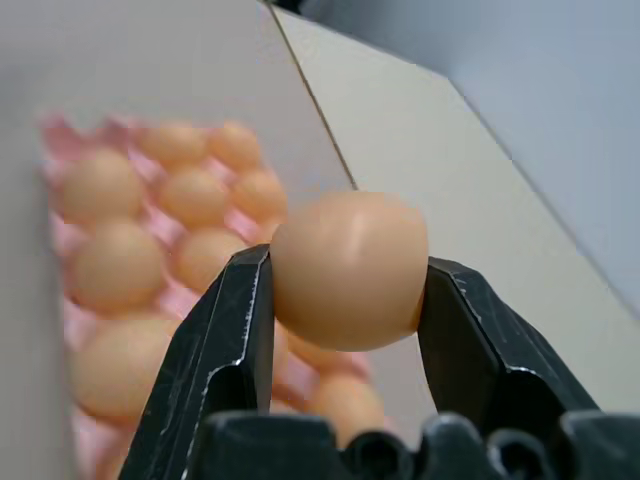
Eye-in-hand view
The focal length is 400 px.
> how about the surface at <309, 369>, is it farther than 17 inches from the camera
A: No
B: Yes
A: No
> how about the surface at <435, 391>, is it farther than 5 inches from the camera
A: Yes
B: No
B: No
> how about the surface at <55, 171>, is it farther than 20 inches from the camera
A: Yes
B: No
B: No
